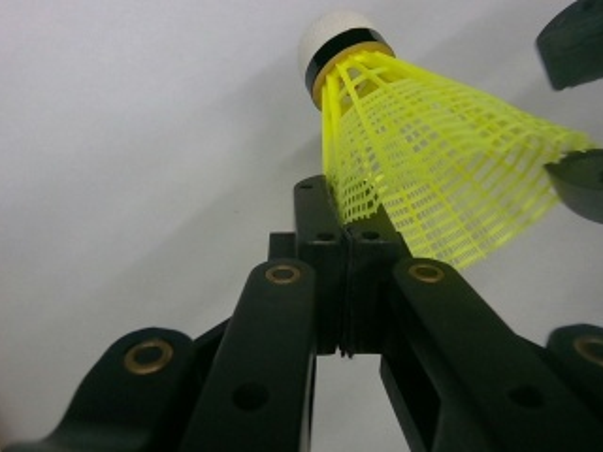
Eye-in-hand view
Would you say pixel x=14, y=129 or pixel x=530, y=166 is farther from the camera? Tell me briefly.
Seen from the camera, of pixel x=14, y=129 and pixel x=530, y=166 the further one is pixel x=14, y=129.
dist pixel x=590, y=209 to pixel x=14, y=129? Round it. Tell me briefly.
distance from pixel x=590, y=209 to pixel x=14, y=129 is roughly 19 cm
Estimate how far pixel x=97, y=23 lies from pixel x=530, y=166 in the physical scene. Round it. Tell me briefly.
The actual distance between pixel x=530, y=166 and pixel x=97, y=23 is close to 17 cm.
Tell me how far into the scene pixel x=590, y=209 sits, measured from the camera. Round it. Tell me briefly.
From the lens, pixel x=590, y=209 is about 9 cm away.
